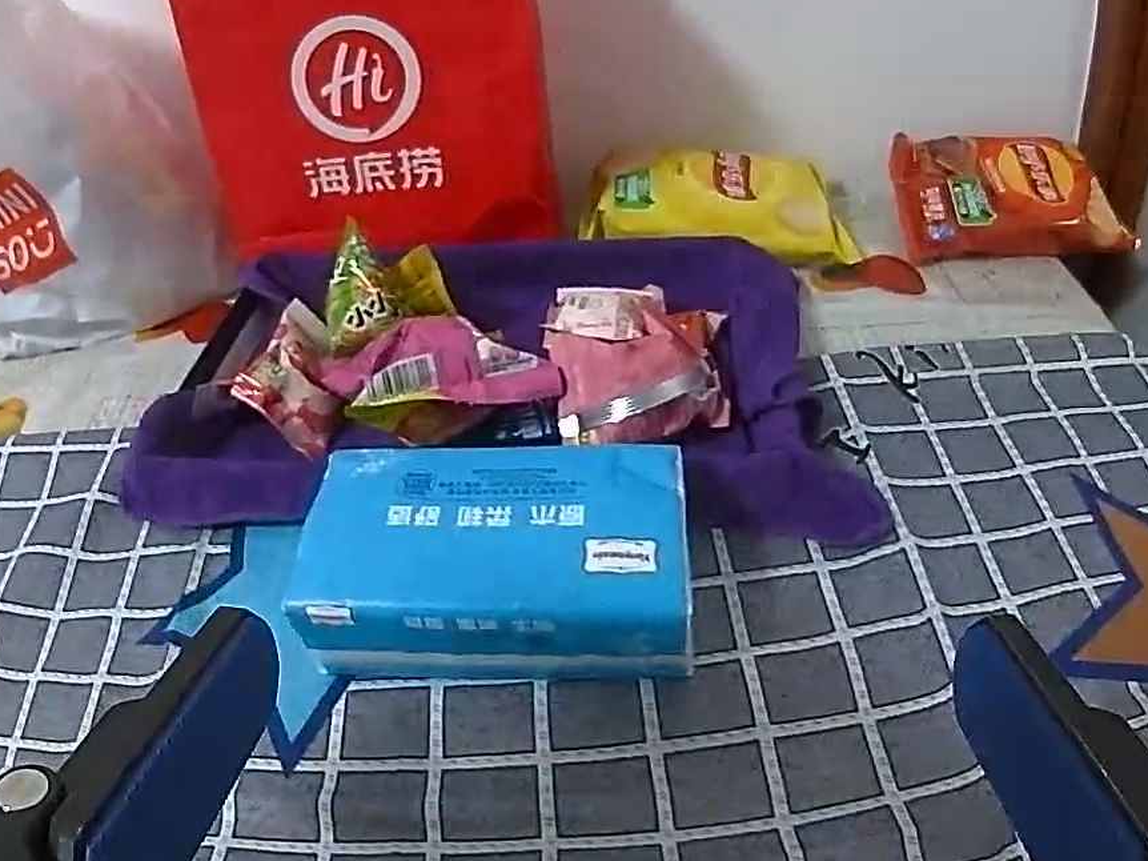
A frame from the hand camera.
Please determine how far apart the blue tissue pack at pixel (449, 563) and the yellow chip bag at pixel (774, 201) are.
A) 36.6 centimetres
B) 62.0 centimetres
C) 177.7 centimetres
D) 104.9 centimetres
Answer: A) 36.6 centimetres
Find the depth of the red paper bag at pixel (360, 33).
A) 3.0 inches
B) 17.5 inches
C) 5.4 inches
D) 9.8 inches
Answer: B) 17.5 inches
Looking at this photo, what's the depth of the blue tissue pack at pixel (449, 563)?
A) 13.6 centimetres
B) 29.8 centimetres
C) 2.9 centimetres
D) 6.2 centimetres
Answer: B) 29.8 centimetres
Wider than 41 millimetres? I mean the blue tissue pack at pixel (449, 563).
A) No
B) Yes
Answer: B) Yes
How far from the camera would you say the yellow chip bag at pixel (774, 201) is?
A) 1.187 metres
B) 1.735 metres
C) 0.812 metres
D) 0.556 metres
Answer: D) 0.556 metres
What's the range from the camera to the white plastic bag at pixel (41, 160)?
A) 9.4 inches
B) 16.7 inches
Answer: B) 16.7 inches
